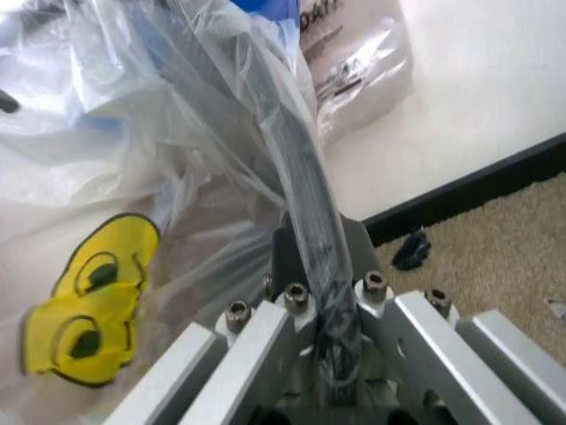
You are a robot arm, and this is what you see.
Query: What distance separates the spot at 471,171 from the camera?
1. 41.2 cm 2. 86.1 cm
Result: 1.
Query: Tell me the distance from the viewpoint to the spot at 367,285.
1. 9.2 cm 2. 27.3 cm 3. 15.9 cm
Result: 1.
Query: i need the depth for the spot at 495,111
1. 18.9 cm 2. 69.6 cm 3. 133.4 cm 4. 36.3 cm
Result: 4.
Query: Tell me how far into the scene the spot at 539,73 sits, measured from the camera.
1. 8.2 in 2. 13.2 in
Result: 2.
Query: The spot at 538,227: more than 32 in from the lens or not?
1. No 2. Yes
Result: 1.
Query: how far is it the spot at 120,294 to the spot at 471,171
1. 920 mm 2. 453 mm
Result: 2.
